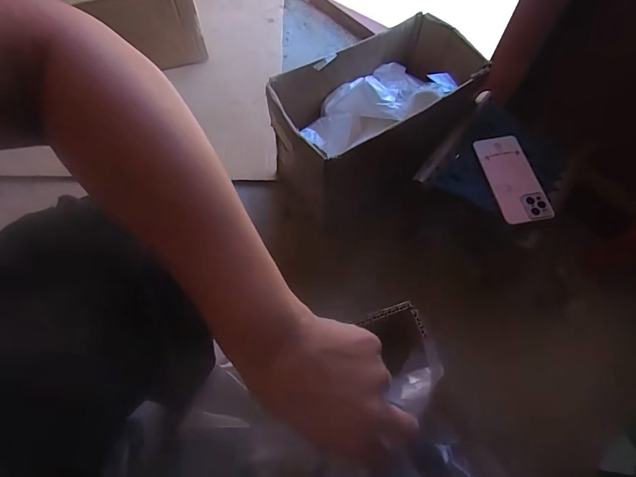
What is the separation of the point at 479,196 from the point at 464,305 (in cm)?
25.1

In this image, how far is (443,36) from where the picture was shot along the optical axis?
699 mm

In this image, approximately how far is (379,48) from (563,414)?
2.389 feet

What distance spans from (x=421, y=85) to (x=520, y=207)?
282mm

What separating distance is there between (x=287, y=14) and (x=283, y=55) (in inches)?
6.15

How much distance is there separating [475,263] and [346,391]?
0.581 m

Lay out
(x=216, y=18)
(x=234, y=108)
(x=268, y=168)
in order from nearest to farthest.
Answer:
(x=268, y=168) < (x=234, y=108) < (x=216, y=18)

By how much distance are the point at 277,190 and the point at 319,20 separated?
1.808 ft

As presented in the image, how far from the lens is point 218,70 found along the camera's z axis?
993 millimetres

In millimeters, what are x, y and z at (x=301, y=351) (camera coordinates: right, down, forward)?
(-9, 67, 235)

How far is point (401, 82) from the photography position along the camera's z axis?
0.720 metres

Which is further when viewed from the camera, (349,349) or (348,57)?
(348,57)

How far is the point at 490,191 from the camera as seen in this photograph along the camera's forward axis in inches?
24.56

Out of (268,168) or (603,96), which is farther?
(268,168)

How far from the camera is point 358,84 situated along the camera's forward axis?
67.6cm

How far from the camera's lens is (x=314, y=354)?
0.238 meters

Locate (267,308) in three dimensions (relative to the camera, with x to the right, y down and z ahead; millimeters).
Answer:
(-31, 43, 246)

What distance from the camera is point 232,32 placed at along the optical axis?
3.424ft

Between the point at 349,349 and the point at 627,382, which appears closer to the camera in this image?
the point at 349,349

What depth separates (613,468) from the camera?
58.2 centimetres

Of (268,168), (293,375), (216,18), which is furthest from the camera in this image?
(216,18)

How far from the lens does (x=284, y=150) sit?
71.2cm

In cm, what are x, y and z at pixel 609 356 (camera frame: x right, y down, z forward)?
(49.6, 20.2, 68.0)
